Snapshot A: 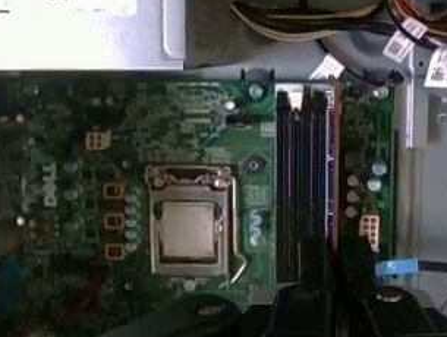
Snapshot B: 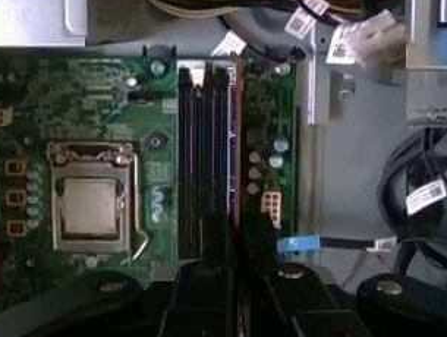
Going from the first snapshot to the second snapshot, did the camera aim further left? No
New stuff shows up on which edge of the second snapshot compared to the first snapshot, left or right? Right
